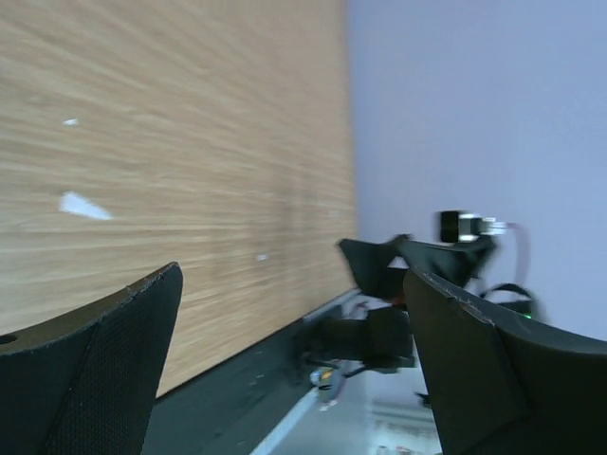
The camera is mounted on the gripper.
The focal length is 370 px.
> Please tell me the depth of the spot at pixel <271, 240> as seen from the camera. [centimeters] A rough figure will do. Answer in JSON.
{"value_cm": 47}
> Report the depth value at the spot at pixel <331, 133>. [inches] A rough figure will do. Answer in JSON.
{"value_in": 28}
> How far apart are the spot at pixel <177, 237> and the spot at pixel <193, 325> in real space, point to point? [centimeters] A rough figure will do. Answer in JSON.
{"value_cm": 8}
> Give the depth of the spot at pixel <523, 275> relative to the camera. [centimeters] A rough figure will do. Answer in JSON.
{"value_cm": 74}
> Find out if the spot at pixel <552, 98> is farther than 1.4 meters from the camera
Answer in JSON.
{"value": false}
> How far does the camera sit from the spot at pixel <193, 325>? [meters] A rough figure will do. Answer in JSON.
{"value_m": 0.33}
